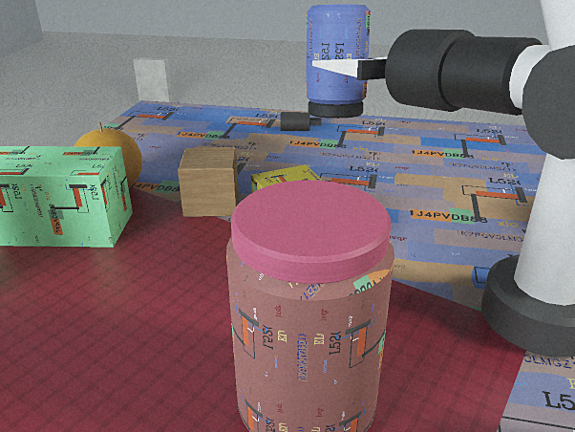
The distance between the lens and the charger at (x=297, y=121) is 72.1 centimetres.
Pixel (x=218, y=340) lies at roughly 37.8 centimetres from the camera.
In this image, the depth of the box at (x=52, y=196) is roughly 45.7 centimetres.
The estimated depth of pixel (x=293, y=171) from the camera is 55.0 centimetres.
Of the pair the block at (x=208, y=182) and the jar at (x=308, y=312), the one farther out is the block.
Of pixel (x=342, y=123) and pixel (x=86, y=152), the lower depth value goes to pixel (x=86, y=152).
